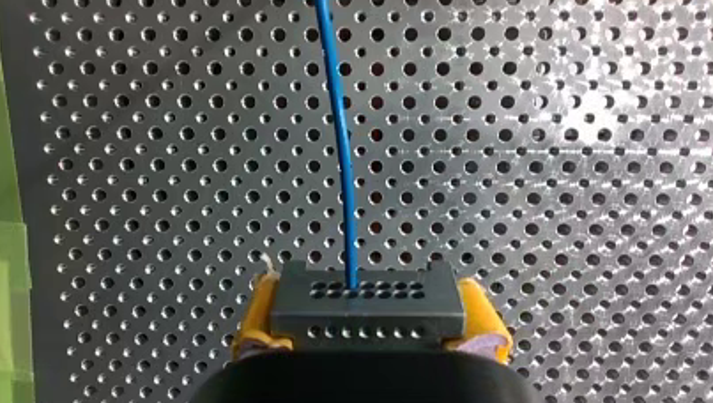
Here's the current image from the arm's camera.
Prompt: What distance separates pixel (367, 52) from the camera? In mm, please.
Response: 328 mm

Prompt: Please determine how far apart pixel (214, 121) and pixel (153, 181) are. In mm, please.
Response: 57 mm

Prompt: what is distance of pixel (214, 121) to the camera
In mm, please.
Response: 338 mm

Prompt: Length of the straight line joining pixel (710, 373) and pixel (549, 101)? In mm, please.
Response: 216 mm

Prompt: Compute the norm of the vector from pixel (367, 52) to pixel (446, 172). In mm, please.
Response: 89 mm

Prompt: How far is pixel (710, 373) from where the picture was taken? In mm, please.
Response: 354 mm

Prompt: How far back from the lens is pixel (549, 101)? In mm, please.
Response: 329 mm

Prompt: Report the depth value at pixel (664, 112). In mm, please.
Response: 327 mm

